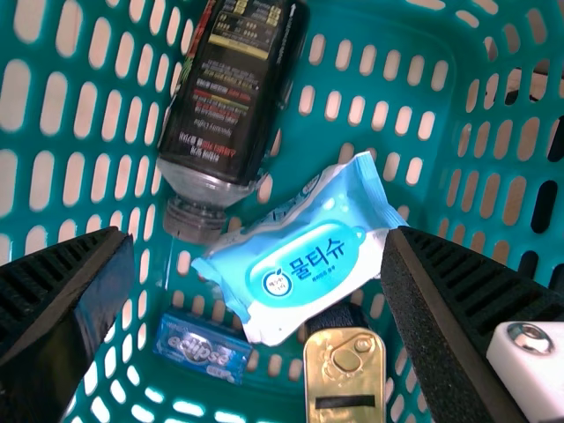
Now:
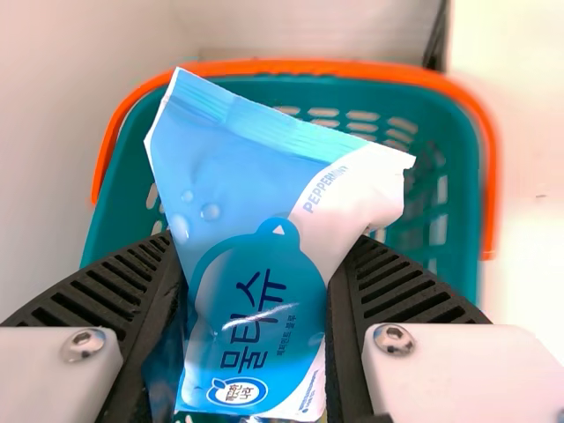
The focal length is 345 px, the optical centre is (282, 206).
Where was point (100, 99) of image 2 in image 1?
out of view
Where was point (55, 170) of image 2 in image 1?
out of view
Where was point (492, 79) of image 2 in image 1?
out of view
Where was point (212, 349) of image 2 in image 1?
moved
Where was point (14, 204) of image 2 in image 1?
out of view
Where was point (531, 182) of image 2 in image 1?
out of view
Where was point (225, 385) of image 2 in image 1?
moved
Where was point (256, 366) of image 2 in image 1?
moved
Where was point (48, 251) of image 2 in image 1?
out of view
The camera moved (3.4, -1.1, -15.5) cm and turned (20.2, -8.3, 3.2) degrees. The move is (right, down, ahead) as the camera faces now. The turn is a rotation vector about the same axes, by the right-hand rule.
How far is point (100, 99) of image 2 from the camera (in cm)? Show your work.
In image 1: out of view, so can't triangulate
Depth ≈ 34.8 cm
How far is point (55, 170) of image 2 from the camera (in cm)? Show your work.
In image 1: out of view, so can't triangulate
Depth ≈ 31.0 cm
